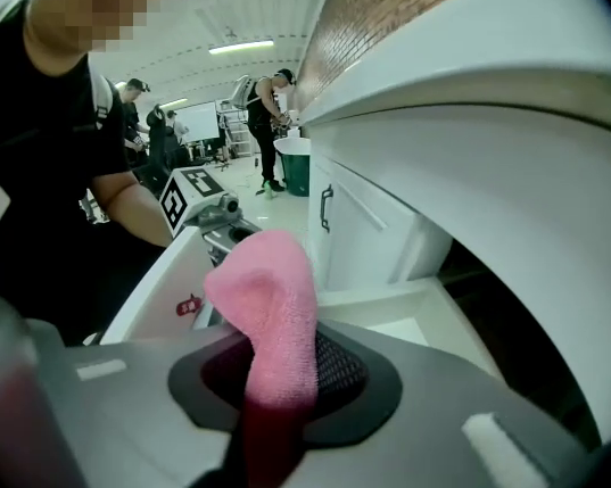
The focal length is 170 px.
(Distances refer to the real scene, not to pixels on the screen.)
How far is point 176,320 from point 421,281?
229 millimetres

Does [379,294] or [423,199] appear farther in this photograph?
[379,294]

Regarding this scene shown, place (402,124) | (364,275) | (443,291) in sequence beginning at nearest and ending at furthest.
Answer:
(402,124) → (443,291) → (364,275)

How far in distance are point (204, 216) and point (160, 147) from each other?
1.460 m

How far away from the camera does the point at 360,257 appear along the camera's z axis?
0.289m

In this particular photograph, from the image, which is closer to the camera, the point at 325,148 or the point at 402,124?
the point at 402,124

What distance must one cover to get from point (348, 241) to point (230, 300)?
0.958ft

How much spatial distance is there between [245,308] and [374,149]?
23.1 centimetres

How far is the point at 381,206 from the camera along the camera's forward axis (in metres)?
0.203

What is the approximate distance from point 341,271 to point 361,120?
0.308 meters

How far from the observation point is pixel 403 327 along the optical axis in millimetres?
182

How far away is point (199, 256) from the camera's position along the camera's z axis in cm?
13.0

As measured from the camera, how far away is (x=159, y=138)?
90.9cm

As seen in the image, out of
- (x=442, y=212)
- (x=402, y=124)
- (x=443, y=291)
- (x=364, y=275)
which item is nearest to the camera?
(x=442, y=212)

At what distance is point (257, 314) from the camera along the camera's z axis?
0.077 m

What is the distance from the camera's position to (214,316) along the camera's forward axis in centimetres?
12.8

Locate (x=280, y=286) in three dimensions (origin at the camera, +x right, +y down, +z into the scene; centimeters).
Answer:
(-1.2, 2.0, 7.9)

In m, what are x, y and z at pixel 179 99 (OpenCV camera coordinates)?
(-2.806, -3.271, 2.501)

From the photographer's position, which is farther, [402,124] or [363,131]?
[363,131]

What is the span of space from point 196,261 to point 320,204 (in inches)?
20.04

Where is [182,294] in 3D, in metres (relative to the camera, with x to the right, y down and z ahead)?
(-0.088, 0.038, 0.104)

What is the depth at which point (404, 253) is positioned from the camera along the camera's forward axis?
176mm

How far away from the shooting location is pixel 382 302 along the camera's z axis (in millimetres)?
162
